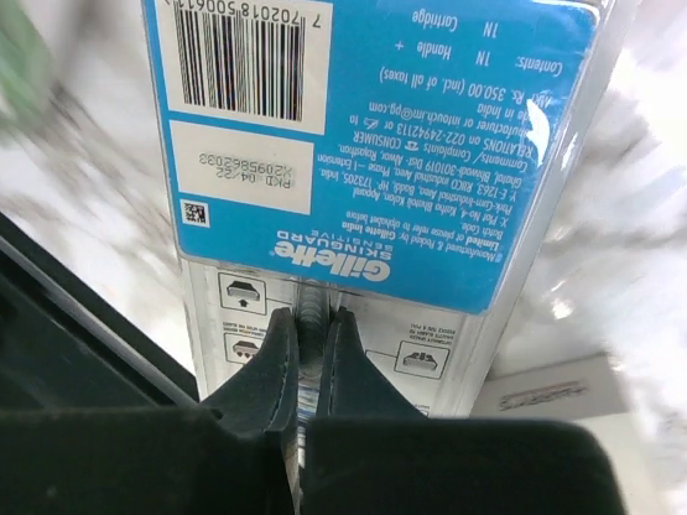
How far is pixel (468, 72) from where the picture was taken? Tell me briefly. Approximately 8.5 cm.
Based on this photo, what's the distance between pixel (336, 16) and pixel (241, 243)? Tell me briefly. They're about 5.7 cm apart.
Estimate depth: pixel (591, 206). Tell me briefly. Maybe 16.7 cm.
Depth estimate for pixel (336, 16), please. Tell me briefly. The camera is 8.3 cm from pixel (336, 16).
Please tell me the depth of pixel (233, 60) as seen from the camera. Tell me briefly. Pixel (233, 60) sits about 9.1 cm away.
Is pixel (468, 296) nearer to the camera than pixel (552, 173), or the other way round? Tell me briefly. I'd say pixel (552, 173).
